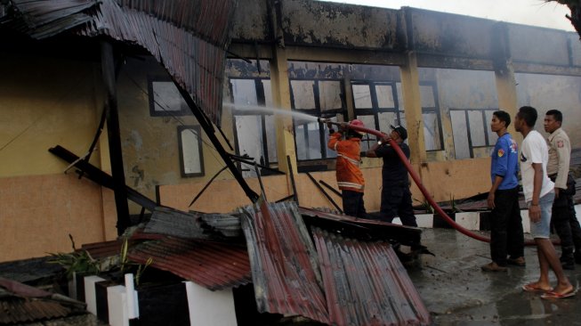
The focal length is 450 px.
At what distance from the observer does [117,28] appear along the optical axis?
429 cm

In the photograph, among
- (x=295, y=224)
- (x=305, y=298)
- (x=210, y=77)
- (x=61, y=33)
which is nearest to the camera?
(x=305, y=298)

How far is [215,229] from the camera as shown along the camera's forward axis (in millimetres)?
3311

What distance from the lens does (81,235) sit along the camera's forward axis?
6.17 metres

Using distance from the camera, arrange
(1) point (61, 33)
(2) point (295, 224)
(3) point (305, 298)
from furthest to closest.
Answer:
(1) point (61, 33) → (2) point (295, 224) → (3) point (305, 298)

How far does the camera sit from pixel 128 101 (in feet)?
23.6

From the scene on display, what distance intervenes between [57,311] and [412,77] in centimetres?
837

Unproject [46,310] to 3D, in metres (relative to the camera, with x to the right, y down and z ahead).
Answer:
(-1.72, 1.04, 3.21)

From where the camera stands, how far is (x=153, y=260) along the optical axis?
11.5 ft

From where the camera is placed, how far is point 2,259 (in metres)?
5.60

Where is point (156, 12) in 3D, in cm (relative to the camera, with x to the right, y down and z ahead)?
(-148, -165, 501)

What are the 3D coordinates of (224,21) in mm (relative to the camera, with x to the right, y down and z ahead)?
(-933, -1997, 6426)

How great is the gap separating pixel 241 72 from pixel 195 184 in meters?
4.50

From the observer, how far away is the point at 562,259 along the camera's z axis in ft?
15.8

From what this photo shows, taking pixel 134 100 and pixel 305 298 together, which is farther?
pixel 134 100

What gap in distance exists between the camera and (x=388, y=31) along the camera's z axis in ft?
31.4

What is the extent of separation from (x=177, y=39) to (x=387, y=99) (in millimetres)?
9053

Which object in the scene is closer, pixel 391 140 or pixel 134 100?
pixel 391 140

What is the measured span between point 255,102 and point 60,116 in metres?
5.47

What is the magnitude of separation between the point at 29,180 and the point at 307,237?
168 inches

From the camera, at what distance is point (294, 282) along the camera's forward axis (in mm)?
3117

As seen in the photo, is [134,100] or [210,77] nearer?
[210,77]

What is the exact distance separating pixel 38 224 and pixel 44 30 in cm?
283
